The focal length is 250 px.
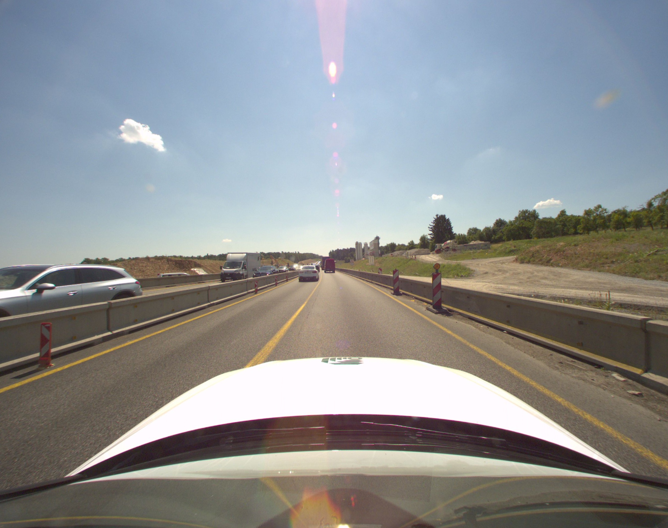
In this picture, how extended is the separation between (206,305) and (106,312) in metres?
3.82

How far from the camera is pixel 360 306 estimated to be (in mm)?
8899

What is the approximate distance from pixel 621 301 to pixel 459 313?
315 inches

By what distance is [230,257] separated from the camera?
25963 mm

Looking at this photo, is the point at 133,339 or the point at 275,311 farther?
the point at 275,311

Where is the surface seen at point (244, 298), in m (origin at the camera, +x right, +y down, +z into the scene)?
(-4.45, 1.68, 11.77)

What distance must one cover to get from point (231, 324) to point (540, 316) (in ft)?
22.4

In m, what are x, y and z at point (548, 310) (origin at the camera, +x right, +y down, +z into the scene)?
(3.73, 0.85, 4.45)

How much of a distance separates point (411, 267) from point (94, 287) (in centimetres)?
4038

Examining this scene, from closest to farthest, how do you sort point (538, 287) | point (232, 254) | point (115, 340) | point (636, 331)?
1. point (636, 331)
2. point (115, 340)
3. point (538, 287)
4. point (232, 254)

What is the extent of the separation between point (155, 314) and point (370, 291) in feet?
32.5

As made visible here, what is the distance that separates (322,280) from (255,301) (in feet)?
43.4

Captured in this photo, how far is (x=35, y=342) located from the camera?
3.66 metres

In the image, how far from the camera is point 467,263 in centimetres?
3544

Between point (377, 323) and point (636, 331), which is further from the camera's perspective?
point (377, 323)

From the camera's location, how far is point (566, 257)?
23732 millimetres

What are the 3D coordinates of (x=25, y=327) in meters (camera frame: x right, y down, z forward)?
(-4.94, 1.01, 3.94)

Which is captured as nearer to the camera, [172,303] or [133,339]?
[133,339]

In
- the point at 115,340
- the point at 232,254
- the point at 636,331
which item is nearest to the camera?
the point at 636,331

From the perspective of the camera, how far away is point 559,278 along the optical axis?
704 inches

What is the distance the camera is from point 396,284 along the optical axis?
1241 centimetres

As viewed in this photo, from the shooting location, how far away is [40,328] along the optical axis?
381 cm

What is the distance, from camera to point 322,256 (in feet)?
249
